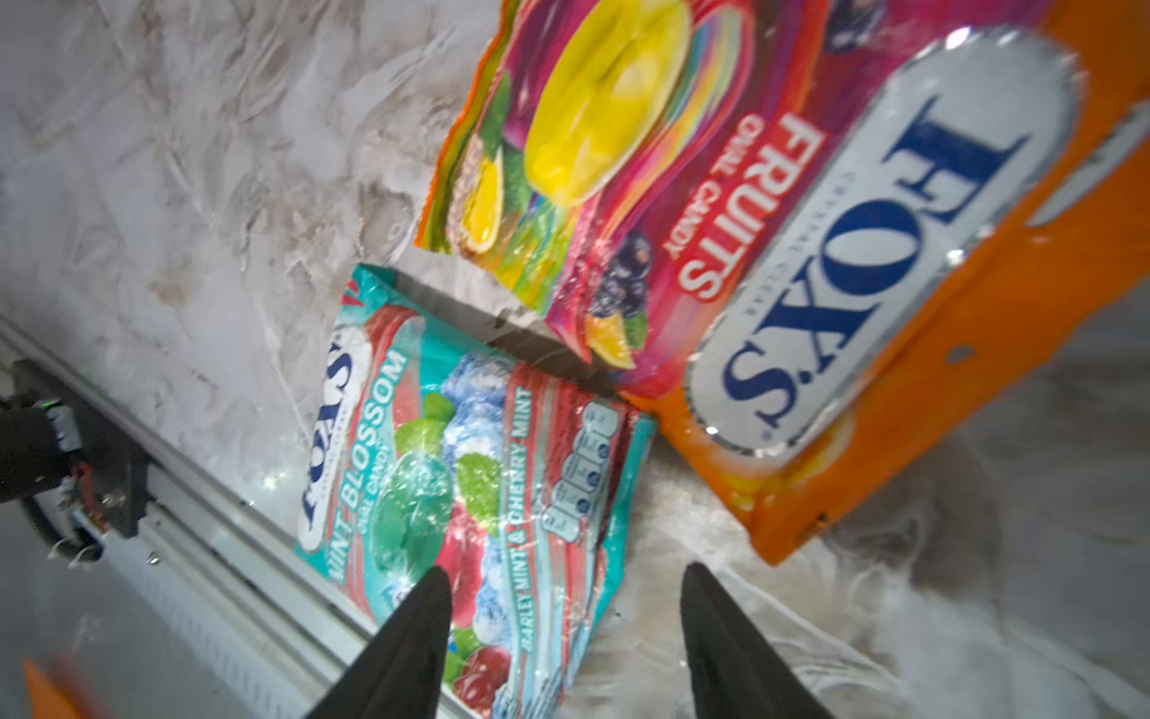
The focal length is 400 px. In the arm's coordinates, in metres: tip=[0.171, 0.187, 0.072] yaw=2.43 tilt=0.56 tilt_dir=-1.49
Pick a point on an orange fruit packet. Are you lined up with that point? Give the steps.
Orange fruit packet: pixel (684, 204)
Spot straight below the gripper: (610, 527)
Offset right in the image ≈ 0.021 m
Offset up in the image ≈ 0.086 m
Image right, in the arm's axes = (cos(yaw), sin(yaw)) = (cos(2.43), sin(2.43)) = (-0.757, 0.653)
Image up, in the arm's axes = (-sin(yaw), cos(yaw)) = (-0.653, -0.757)
Move = offset right * image right + offset up * image up = 0.021 * (-0.757, 0.653) + 0.086 * (-0.653, -0.757) = (-0.072, -0.051) m
Goal = tip + move = (0.171, 0.187) + (-0.072, -0.051) = (0.099, 0.136) m
Distance to move = sqrt((-0.072)^2 + (-0.051)^2) = 0.088 m
Lined up (within 0.02 m)? 0.088 >= 0.02, so no
